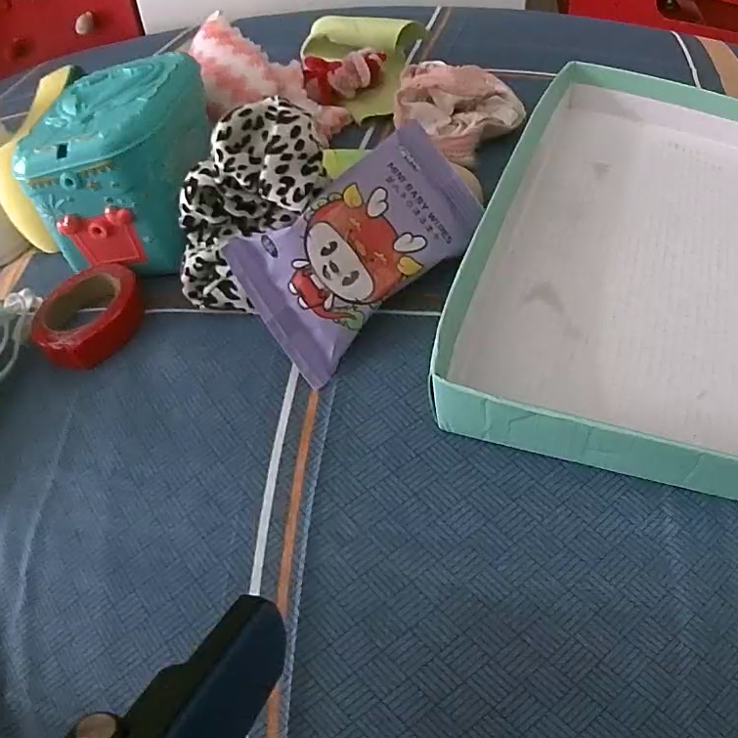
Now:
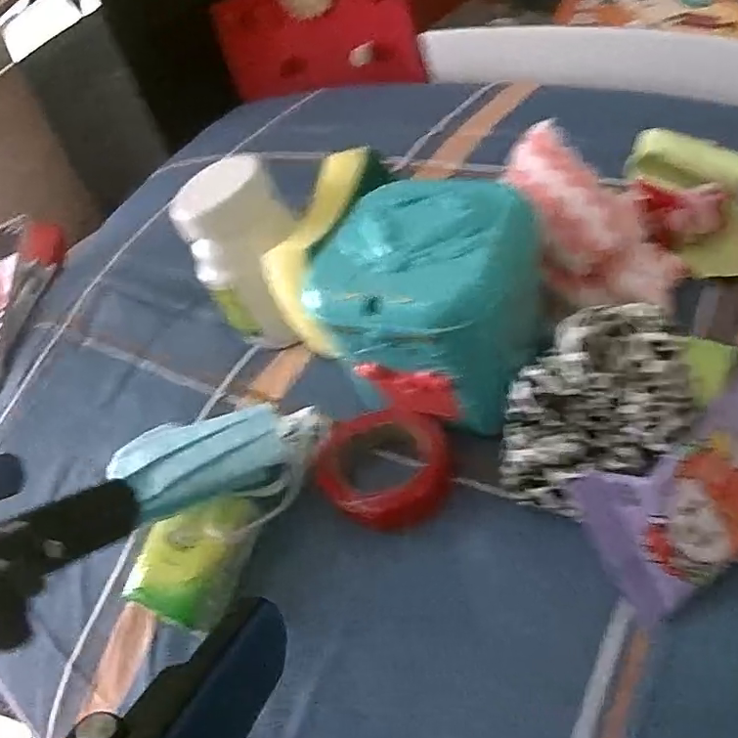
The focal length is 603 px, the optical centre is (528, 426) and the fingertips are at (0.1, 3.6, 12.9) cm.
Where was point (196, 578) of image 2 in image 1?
out of view
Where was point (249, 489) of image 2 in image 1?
out of view
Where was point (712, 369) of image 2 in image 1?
[357, 164]
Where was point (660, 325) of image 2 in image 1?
[283, 109]
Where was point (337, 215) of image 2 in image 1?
[43, 112]
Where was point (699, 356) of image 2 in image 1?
[346, 158]
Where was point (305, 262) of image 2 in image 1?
[15, 146]
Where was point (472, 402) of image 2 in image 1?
[151, 233]
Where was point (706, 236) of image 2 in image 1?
[365, 89]
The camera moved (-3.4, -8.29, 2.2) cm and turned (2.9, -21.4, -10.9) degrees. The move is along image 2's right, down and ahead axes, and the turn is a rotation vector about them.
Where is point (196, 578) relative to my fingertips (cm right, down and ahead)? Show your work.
Same point in image 1: out of view, so can't triangulate
Depth by eye ≈ 21.5 cm
Right of the camera ≈ -13.6 cm
Down from the camera ≈ 6.2 cm
Offset = (right, down, depth) − fingertips = (-13.6, 6.2, 21.5) − (0.1, 3.6, 12.9) = (-13.7, 2.6, 8.6) cm
Between the fingers? no
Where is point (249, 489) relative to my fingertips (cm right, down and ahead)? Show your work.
Same point in image 1: out of view, so can't triangulate
Depth by eye ≈ 23.3 cm
Right of the camera ≈ -11.7 cm
Down from the camera ≈ 2.6 cm
Offset = (right, down, depth) − fingertips = (-11.7, 2.6, 23.3) − (0.1, 3.6, 12.9) = (-11.8, -1.0, 10.4) cm
Between the fingers? no
